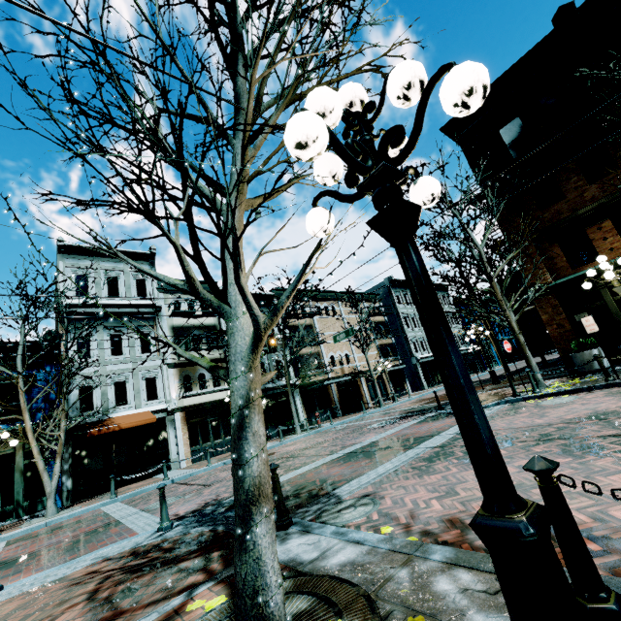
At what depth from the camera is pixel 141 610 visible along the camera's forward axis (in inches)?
131

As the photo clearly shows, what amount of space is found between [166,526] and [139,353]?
602 inches

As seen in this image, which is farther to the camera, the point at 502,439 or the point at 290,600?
the point at 502,439

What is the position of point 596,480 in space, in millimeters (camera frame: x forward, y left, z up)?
(3812, -3509, -2091)

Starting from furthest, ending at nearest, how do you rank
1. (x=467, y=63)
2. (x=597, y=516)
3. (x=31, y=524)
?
1. (x=31, y=524)
2. (x=597, y=516)
3. (x=467, y=63)

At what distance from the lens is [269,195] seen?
198cm

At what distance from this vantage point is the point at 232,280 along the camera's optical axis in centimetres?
338

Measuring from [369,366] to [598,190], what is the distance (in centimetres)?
1754

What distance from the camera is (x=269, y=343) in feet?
46.6

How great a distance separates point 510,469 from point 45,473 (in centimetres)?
1602

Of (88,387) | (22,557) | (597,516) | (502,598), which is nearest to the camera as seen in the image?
(502,598)

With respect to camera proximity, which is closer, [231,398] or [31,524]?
[231,398]

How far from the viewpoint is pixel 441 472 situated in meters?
5.67

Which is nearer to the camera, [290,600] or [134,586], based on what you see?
[290,600]

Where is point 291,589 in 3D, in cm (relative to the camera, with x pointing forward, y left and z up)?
(292, 18, -262)

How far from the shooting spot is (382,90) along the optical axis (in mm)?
2074

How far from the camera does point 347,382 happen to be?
29.2m

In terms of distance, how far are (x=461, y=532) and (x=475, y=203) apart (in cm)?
1866

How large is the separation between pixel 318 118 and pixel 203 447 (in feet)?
69.4

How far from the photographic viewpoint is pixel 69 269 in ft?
61.1

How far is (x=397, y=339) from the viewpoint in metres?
37.1

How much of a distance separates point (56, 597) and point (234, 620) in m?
3.46

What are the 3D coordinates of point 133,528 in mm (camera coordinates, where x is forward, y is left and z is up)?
(7422, 4233, -5207)
